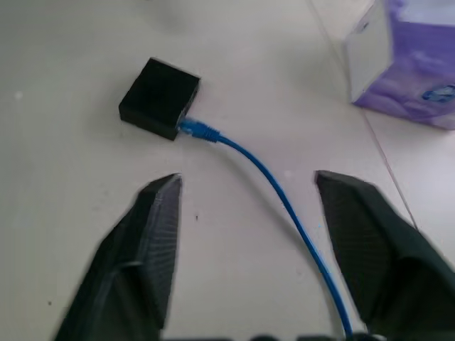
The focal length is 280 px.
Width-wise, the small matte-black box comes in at 1.8 in.
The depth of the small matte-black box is 8.4 in.
